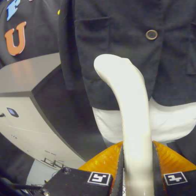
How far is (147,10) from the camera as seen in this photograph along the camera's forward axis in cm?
15.7

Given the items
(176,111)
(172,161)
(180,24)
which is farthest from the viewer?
(176,111)

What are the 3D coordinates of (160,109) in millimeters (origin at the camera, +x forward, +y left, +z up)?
(278, -158, -35)

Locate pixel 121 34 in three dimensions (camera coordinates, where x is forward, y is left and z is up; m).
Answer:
(0.196, -0.034, 0.138)

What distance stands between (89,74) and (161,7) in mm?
219

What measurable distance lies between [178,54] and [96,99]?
213 mm

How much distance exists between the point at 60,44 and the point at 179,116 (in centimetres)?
37.9

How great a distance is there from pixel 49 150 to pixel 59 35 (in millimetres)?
468

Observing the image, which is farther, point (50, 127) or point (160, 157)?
point (50, 127)

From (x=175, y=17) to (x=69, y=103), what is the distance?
0.364 m

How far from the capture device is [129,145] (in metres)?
0.108

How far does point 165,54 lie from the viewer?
7.92 inches

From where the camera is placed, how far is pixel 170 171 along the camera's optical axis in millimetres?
66

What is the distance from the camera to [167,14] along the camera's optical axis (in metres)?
0.152

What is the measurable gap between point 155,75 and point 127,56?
74 mm

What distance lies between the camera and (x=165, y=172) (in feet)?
0.219

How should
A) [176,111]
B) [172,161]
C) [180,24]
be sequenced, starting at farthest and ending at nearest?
[176,111]
[180,24]
[172,161]

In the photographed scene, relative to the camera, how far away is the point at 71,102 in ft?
1.184

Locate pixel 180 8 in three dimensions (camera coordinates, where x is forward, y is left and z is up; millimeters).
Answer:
(134, -142, 216)

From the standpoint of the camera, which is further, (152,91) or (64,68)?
(64,68)

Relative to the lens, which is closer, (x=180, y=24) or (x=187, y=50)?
(x=180, y=24)

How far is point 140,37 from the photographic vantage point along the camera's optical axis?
0.627ft

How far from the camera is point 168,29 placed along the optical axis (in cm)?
17.0
